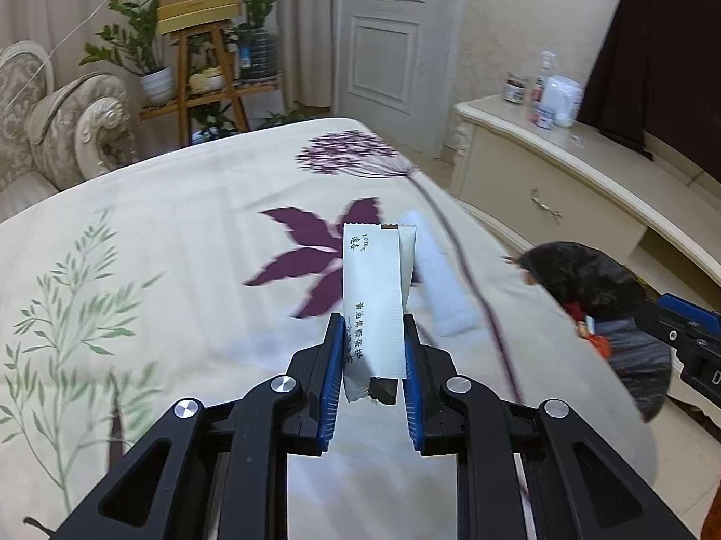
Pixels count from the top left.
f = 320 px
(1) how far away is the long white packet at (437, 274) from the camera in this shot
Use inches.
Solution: 8.4
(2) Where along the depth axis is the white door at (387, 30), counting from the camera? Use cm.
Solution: 147.1
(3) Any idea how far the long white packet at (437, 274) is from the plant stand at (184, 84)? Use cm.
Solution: 117.8
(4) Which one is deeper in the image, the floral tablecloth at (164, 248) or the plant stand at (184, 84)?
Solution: plant stand
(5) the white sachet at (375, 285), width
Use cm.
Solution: 2.4
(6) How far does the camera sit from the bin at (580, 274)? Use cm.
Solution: 38.9
